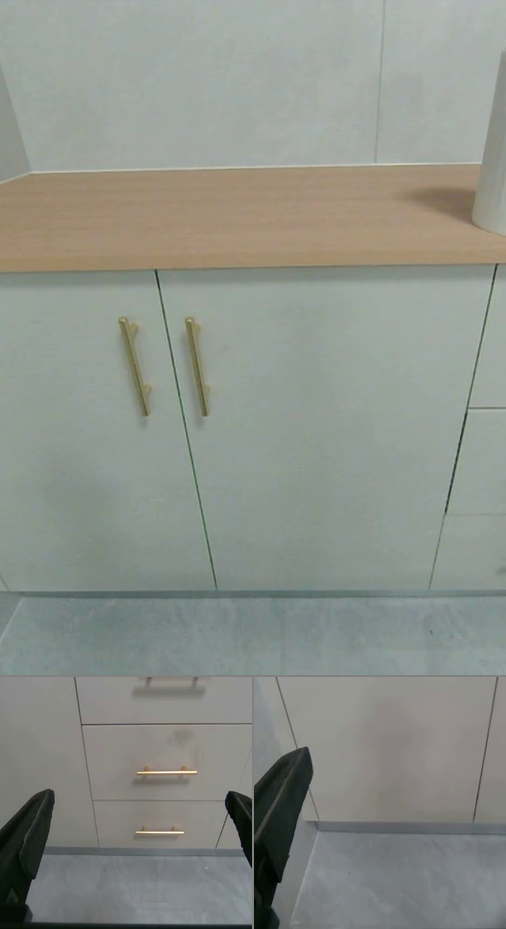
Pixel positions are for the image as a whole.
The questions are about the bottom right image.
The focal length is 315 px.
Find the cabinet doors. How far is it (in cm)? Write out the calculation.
Location: (389, 700)
Endpoints: (288, 708), (490, 708)
Size in the image = 490 − 288 = 202 px
Actual size ≈ 38.8 cm
Distance from the camera = focal length × actual size / size in the image = 315 × 38.8 / 202 = 60.5 cm
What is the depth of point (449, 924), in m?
0.732
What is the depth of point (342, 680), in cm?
56.7
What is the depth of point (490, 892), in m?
0.787
